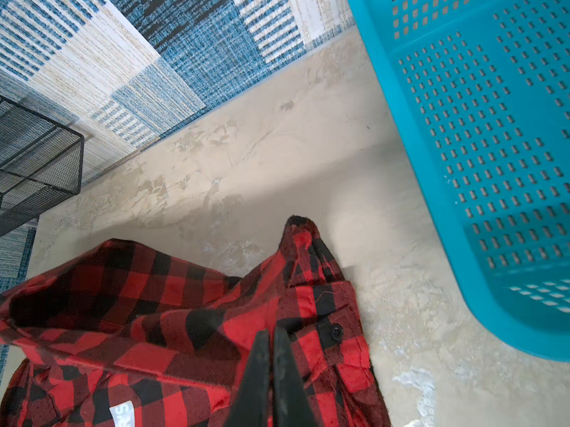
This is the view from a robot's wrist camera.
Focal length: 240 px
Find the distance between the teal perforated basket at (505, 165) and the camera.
0.241m.
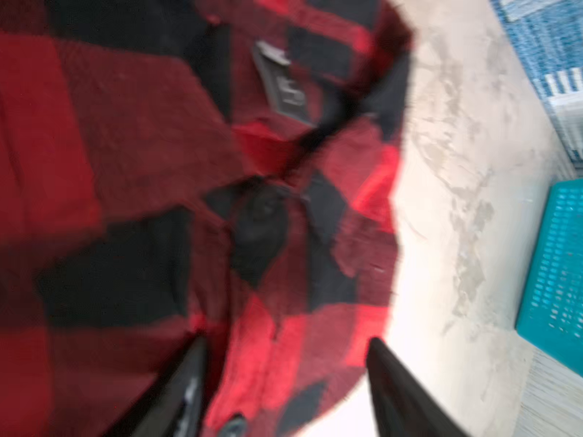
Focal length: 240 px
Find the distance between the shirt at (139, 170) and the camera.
0.056m.
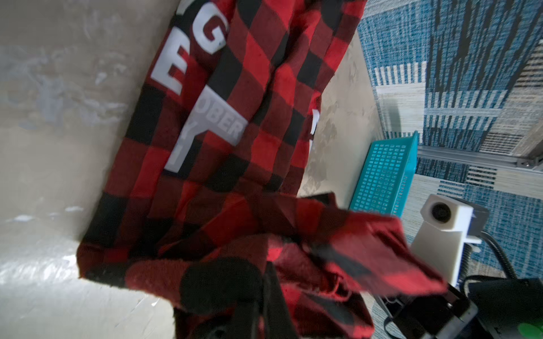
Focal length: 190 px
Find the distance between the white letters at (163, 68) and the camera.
0.140m.
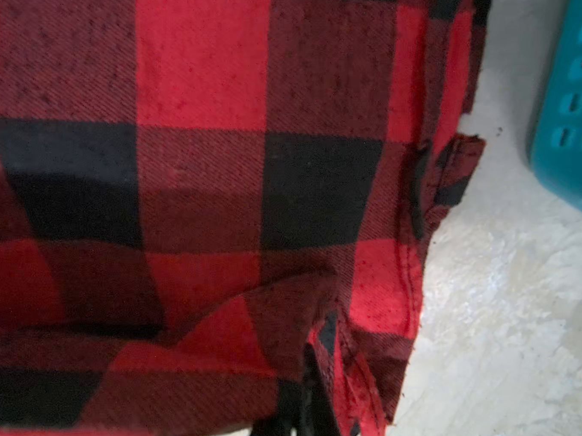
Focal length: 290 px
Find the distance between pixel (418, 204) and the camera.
0.106m.
